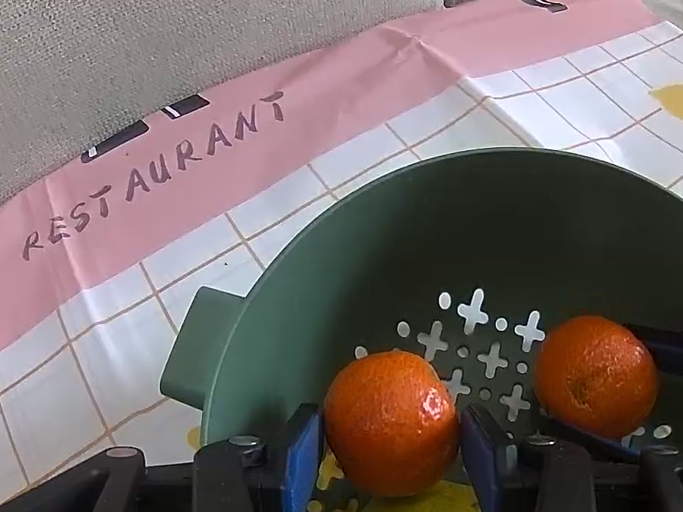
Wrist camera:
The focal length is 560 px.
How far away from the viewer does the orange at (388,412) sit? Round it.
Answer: 14 centimeters
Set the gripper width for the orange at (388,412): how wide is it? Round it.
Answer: 3 centimeters
